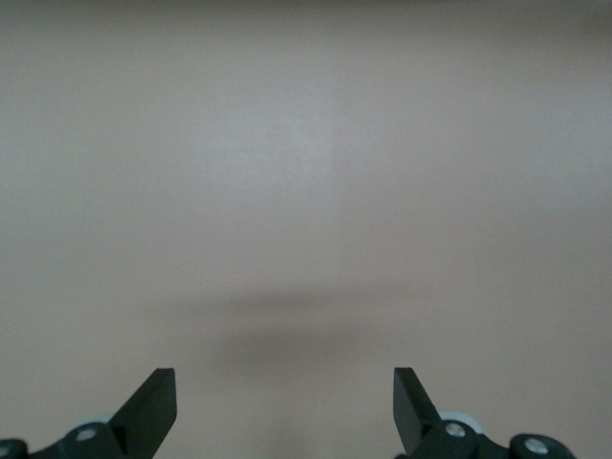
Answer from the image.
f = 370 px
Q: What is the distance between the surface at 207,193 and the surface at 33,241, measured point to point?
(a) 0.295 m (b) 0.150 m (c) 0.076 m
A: a
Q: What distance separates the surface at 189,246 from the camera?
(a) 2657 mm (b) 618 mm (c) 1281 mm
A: b
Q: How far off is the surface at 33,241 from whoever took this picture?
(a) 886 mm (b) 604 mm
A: b
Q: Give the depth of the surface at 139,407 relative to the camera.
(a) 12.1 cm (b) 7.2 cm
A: a
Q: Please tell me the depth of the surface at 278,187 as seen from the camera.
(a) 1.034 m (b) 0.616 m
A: b
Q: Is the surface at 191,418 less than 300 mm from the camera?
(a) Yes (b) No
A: b
